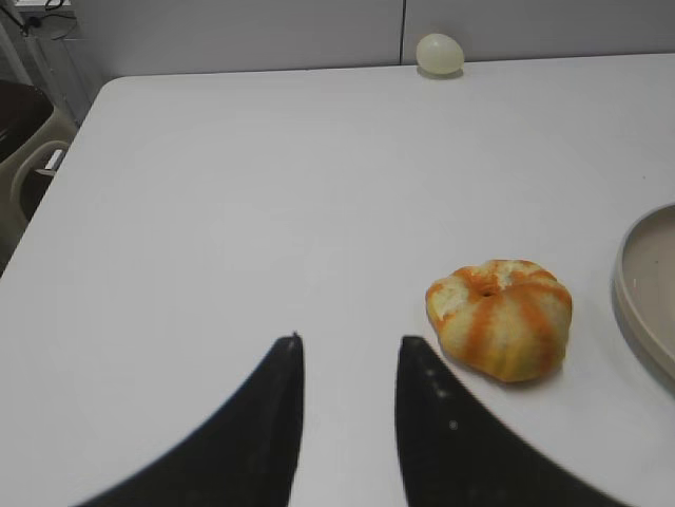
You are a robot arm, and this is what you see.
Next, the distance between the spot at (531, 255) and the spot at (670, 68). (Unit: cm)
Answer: Roughly 38.1 cm in a straight line.
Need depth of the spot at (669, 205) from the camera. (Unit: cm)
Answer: The spot at (669, 205) sits about 41.2 cm away.
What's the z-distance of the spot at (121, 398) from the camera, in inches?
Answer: Somewhere near 13.9 in.
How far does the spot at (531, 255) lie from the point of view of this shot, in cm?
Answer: Around 42.3 cm.
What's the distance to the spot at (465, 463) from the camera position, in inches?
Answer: Approximately 2.9 in.
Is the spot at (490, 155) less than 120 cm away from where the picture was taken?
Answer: yes
